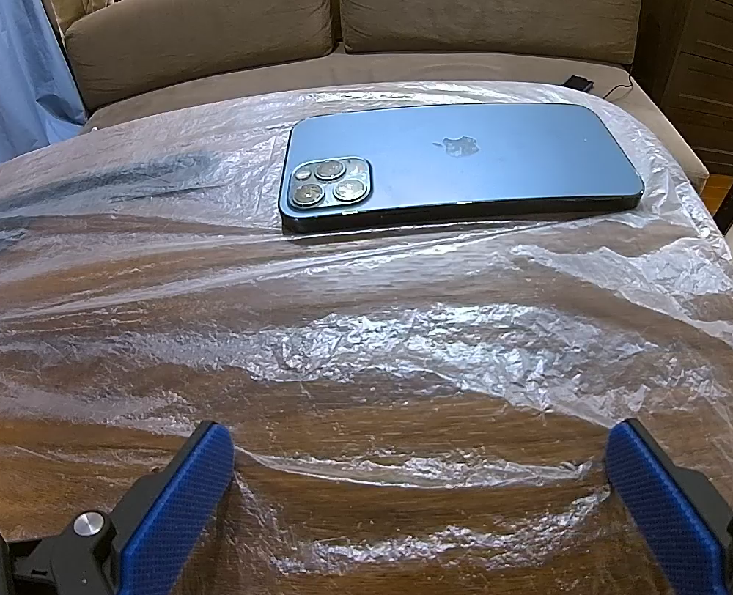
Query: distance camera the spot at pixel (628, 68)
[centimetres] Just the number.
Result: 110.7
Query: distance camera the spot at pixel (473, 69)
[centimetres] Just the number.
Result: 108.1
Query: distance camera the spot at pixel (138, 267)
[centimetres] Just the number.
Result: 15.4
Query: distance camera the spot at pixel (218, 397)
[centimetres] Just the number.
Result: 12.1
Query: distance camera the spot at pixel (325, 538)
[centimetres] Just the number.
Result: 9.5
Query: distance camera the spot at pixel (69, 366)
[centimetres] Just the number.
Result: 13.2
